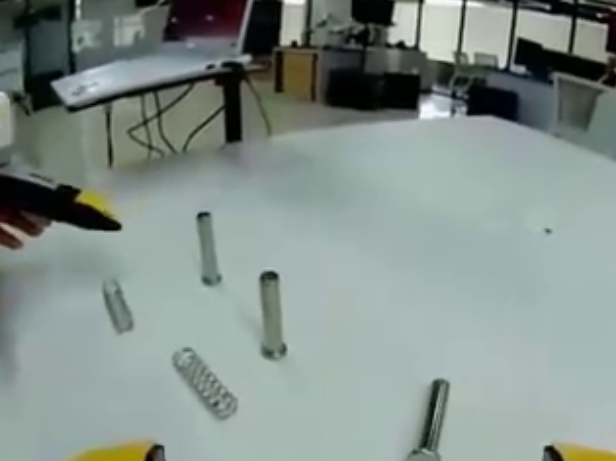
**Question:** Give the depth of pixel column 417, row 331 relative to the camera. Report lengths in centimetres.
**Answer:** 27.3

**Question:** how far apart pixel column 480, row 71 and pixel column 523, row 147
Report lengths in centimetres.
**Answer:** 439.2

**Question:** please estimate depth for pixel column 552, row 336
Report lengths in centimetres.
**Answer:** 26.1

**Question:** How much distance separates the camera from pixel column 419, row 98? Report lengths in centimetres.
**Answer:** 489.3

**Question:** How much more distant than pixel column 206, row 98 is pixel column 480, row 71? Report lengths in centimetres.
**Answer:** 59.4

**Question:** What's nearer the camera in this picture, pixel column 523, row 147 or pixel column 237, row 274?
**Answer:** pixel column 237, row 274

